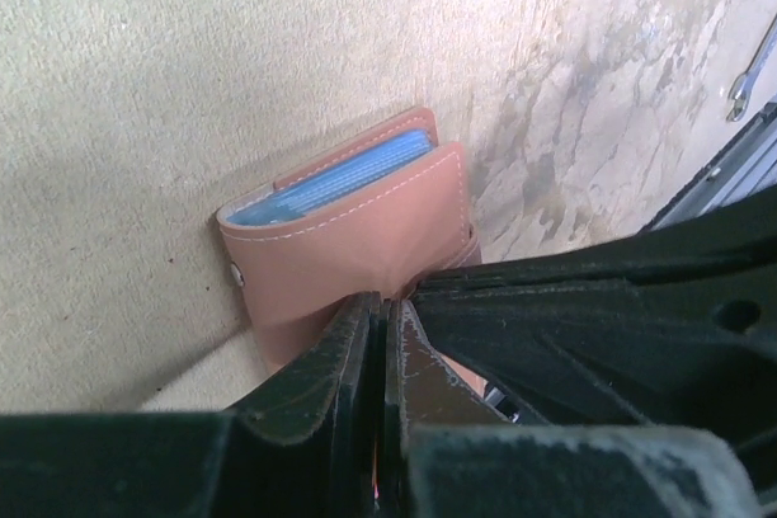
Hey, is the wallet within 4 centimetres of your fingertips right now? (Y/N)
Answer:
Y
